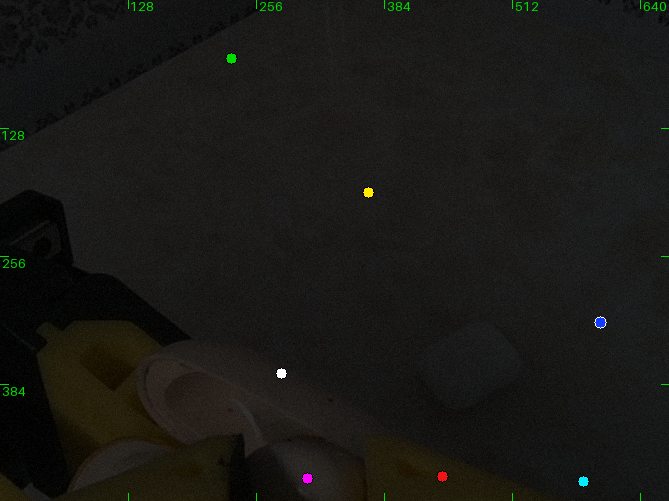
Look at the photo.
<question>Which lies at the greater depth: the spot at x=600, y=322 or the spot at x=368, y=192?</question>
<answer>The spot at x=368, y=192.</answer>
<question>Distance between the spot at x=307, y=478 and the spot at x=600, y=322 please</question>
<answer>About 383 millimeters.</answer>
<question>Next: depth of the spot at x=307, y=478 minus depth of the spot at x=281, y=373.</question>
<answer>About -23 millimeters.</answer>
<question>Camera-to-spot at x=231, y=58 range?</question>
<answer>About 648 millimeters.</answer>
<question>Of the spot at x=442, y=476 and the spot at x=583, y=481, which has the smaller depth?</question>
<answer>The spot at x=442, y=476.</answer>
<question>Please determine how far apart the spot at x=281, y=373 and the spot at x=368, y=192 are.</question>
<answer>About 411 millimeters.</answer>
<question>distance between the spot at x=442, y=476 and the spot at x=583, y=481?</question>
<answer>About 321 millimeters.</answer>
